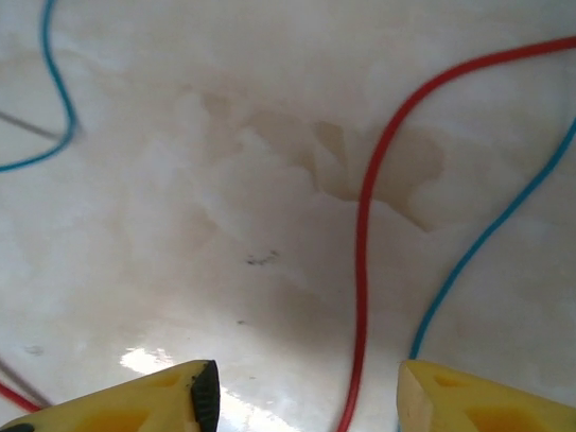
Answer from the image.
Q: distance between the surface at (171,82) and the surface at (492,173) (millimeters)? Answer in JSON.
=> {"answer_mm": 101}
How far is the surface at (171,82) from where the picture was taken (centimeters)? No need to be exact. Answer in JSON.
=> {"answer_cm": 13}
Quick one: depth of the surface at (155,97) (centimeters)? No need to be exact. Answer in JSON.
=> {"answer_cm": 13}
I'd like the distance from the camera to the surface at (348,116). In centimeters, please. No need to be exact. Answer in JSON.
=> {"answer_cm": 12}
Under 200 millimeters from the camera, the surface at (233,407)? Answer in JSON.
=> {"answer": true}
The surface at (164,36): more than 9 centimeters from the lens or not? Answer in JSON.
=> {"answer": true}
